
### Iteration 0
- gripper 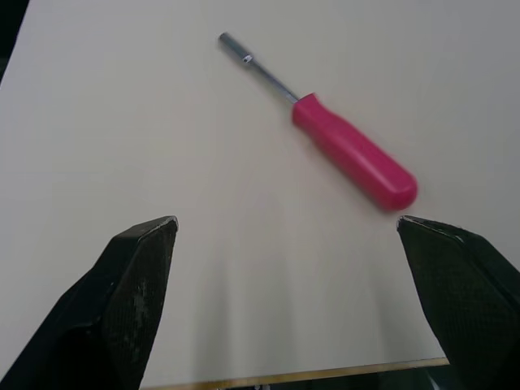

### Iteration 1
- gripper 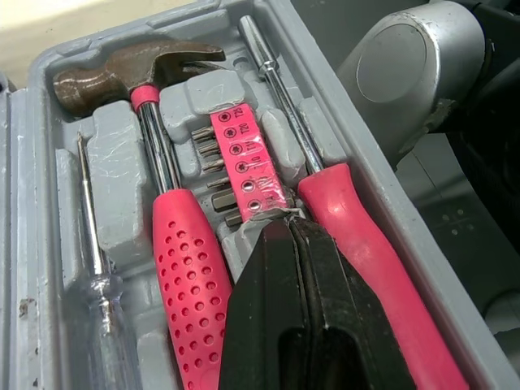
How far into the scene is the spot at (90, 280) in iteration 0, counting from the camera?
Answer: About 0.061 m.
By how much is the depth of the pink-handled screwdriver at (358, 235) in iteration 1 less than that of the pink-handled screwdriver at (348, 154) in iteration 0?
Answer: 0.079 m.
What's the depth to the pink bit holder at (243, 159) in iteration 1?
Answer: About 0.103 m.
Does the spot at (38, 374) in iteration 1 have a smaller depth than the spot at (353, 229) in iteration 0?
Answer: Yes.
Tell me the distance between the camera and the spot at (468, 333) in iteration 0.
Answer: About 0.068 m.
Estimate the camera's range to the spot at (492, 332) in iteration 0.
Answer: About 0.062 m.
